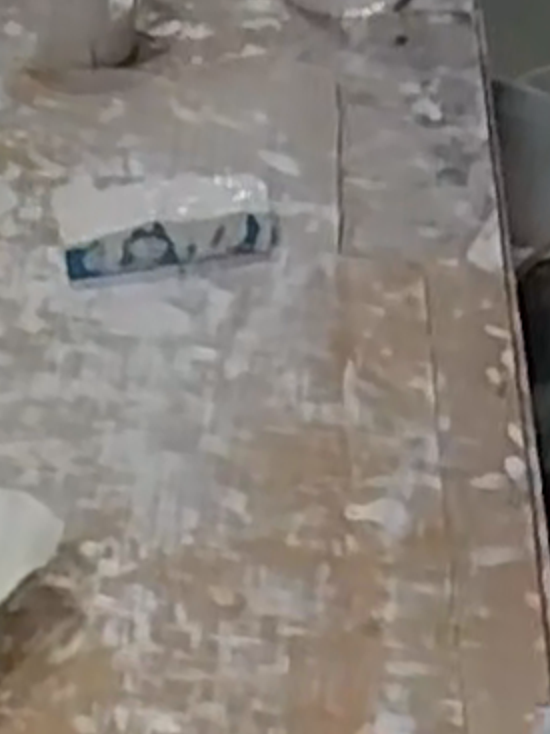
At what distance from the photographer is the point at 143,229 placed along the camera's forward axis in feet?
1.579

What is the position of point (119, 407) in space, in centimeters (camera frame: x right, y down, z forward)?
(-5.0, 1.3, 44.8)

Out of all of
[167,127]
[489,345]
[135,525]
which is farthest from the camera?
[167,127]

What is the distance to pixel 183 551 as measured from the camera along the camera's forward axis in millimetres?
409

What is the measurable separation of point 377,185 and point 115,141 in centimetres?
10.4

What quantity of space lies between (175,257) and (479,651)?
0.172 meters

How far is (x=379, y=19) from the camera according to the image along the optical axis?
61.9cm

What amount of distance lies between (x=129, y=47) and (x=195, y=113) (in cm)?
5.5

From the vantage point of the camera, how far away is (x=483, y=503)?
428mm

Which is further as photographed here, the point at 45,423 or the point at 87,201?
the point at 87,201

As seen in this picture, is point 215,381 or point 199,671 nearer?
point 199,671

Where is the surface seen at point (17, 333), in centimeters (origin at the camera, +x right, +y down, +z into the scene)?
(-8.6, -1.1, 46.8)

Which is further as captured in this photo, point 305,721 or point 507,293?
point 507,293

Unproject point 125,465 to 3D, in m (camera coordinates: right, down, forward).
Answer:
(-0.046, 0.030, 0.432)

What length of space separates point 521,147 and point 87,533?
3.272 feet

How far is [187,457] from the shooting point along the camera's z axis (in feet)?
1.422

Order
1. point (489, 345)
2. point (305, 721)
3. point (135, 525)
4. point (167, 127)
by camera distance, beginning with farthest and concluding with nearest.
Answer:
point (167, 127) → point (489, 345) → point (135, 525) → point (305, 721)

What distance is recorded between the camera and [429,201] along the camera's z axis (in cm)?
52.9

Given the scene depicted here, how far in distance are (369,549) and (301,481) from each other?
0.096 feet

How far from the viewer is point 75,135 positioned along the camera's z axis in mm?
548

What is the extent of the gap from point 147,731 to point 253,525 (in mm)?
70

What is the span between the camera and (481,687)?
38.3cm

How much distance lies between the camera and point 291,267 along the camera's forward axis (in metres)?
0.495
